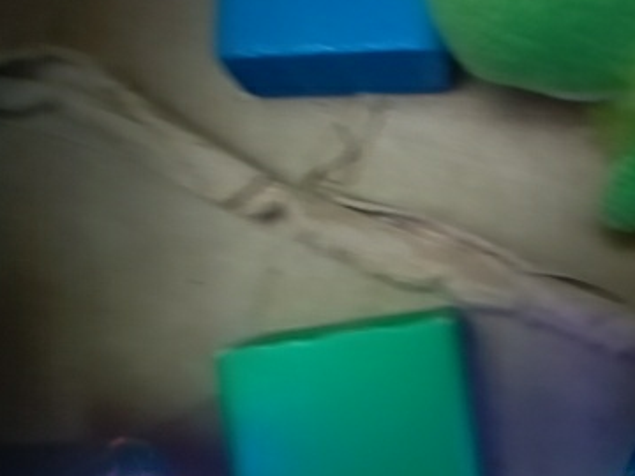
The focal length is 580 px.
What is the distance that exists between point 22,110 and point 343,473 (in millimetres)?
73

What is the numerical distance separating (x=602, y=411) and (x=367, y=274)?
0.04m

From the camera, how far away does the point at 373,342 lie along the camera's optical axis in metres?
0.07

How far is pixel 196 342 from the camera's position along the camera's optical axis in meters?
0.09

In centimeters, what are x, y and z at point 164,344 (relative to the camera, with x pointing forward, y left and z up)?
(9.2, 2.4, -1.7)

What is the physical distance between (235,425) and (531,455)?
43 millimetres

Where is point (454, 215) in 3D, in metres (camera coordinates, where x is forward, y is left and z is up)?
(0.089, -0.021, 0.004)

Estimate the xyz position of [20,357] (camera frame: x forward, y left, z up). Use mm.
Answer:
(95, 48, -19)

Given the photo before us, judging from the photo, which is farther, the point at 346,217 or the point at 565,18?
the point at 346,217

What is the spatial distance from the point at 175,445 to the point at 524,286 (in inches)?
2.30

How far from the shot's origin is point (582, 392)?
80mm

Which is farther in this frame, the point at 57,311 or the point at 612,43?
the point at 57,311

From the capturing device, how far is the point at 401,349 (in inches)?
2.83

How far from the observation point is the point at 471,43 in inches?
2.61

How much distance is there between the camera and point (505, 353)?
0.08 metres

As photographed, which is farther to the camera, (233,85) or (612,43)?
(233,85)

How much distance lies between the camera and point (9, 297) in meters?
0.10

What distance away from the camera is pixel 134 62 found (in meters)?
0.10

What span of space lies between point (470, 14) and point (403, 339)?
0.04 metres

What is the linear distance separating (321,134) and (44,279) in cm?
4.9

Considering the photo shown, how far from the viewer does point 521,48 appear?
0.06 meters
